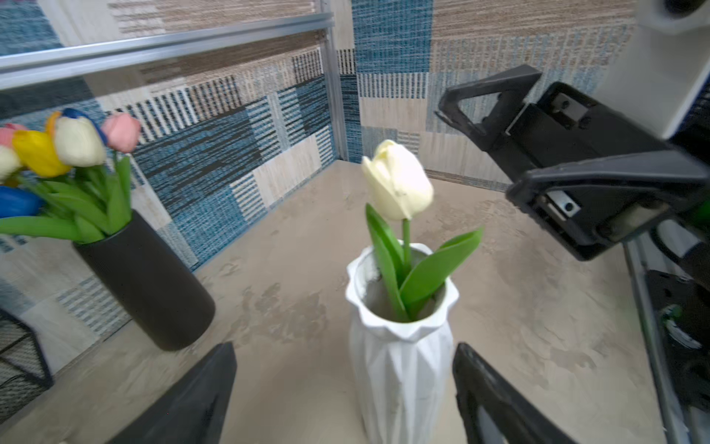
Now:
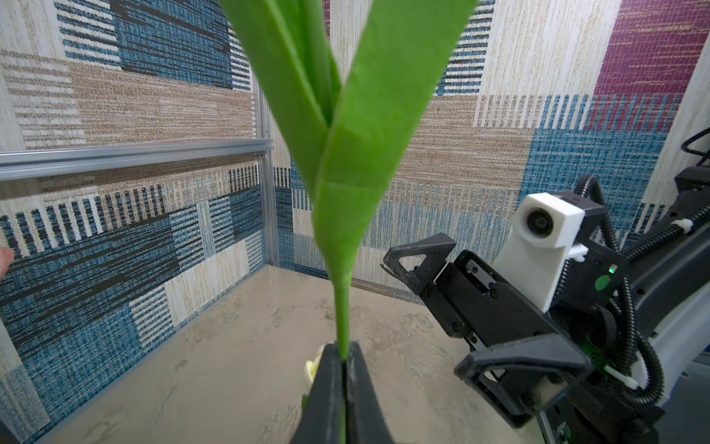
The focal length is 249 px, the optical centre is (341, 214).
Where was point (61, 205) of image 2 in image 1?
[163, 96]
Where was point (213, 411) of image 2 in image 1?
[302, 264]
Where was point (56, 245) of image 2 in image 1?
[168, 132]
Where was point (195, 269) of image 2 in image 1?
[274, 161]
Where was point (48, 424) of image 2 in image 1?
[197, 262]
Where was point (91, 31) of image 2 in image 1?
out of view
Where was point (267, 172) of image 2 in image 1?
[331, 57]
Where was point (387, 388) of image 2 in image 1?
hidden
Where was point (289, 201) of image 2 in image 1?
[355, 89]
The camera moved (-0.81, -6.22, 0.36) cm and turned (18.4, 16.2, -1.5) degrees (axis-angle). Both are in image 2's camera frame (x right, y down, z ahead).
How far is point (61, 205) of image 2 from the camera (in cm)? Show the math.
In image 1: (163, 96)
Lens distortion: small, but non-square pixels can throw off triangulation
Depth ≈ 38.5 cm
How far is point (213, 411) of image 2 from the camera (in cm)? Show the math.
In image 1: (302, 264)
Lens distortion: small, but non-square pixels can throw off triangulation
Depth ≈ 41.3 cm
